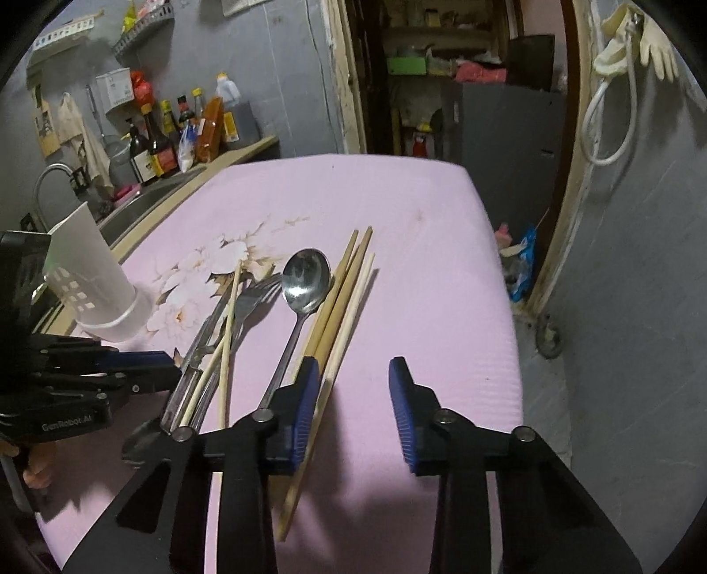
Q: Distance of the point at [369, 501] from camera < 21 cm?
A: Yes.
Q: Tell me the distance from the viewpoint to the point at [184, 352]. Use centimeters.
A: 17.9
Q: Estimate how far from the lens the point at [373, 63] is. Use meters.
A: 1.036
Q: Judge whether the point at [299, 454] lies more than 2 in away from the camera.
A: Yes.
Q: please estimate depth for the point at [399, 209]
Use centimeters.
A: 27.2
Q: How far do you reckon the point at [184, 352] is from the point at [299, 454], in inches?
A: 6.2
